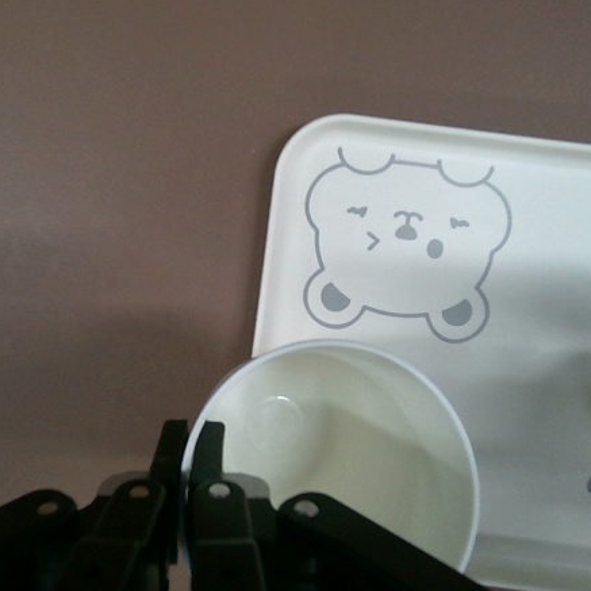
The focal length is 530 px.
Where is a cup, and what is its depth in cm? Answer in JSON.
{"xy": [336, 418], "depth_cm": 20.3}
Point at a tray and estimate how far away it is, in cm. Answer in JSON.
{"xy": [480, 256], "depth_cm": 26.2}
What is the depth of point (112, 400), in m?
0.270
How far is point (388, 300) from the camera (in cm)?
26.3
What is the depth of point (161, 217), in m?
0.267
